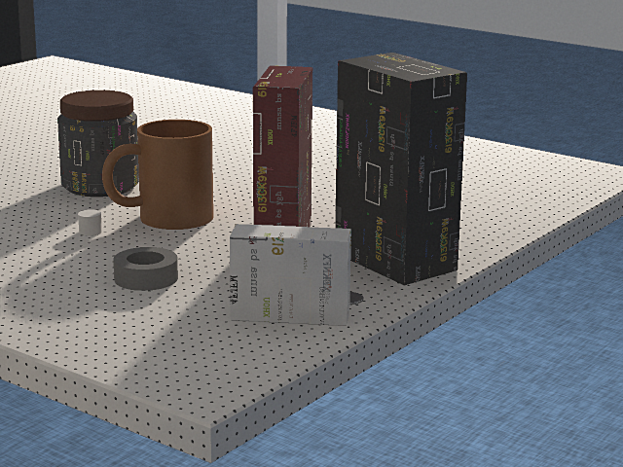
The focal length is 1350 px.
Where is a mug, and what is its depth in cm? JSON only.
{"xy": [168, 174], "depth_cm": 125.6}
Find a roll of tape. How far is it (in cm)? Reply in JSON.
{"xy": [145, 269], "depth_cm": 112.5}
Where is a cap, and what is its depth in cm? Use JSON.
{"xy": [90, 223], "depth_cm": 125.1}
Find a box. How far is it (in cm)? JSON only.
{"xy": [282, 147], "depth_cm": 117.8}
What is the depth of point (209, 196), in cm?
128.7
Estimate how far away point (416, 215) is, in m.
1.131
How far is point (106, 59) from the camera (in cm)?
550.1
